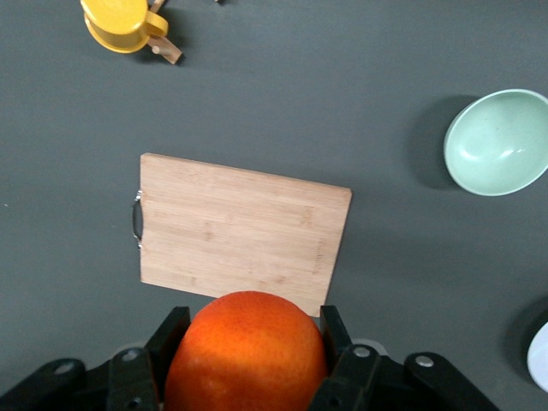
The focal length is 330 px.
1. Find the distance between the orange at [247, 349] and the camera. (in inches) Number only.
4.4
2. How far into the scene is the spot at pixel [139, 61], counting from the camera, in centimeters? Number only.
47.7
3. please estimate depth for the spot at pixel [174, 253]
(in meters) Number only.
0.571
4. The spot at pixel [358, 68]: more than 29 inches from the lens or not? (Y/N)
N
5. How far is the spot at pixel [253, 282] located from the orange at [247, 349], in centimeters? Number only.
46.9
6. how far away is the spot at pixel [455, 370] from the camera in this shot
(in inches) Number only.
4.0
